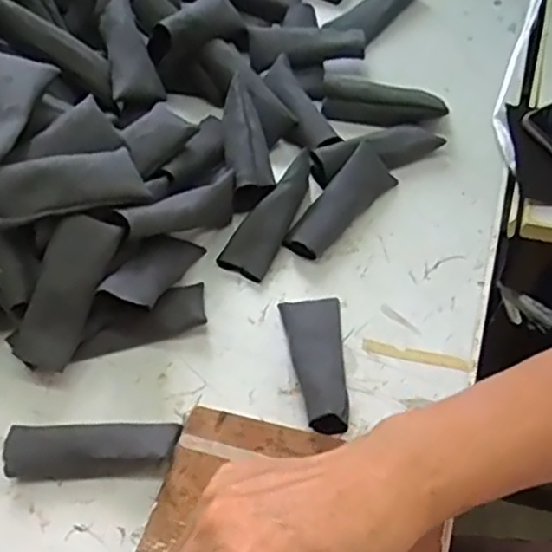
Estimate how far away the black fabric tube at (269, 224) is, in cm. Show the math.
Endpoints: (308, 152), (231, 271)
Actual size ~ 10.8 cm
Apparent size = sqrt((308 - 231)**2 + (271 - 152)**2) = 142 px
Focal length ~ 680 px
Depth = focal length * actual size / apparent size = 680 * 10.8 / 142 = 51.7 cm
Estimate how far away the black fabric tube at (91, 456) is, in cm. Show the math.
Endpoints: (2, 453), (175, 448)
Actual size ~ 11.2 cm
Apparent size = sqrt((175 - 2)**2 + (453 - 448)**2) = 173 px
Depth = focal length * actual size / apparent size = 680 * 11.2 / 173 = 44.0 cm
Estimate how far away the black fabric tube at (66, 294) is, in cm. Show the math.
Endpoints: (95, 218), (33, 369)
Actual size ~ 11.1 cm
Apparent size = sqrt((95 - 33)**2 + (369 - 218)**2) = 163 px
Depth = focal length * actual size / apparent size = 680 * 11.1 / 163 = 46.3 cm
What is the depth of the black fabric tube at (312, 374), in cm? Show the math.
Endpoints: (308, 300), (321, 434)
Actual size ~ 9.2 cm
Apparent size = sqrt((321 - 308)**2 + (434 - 300)**2) = 135 px
Depth = focal length * actual size / apparent size = 680 * 9.2 / 135 = 46.3 cm
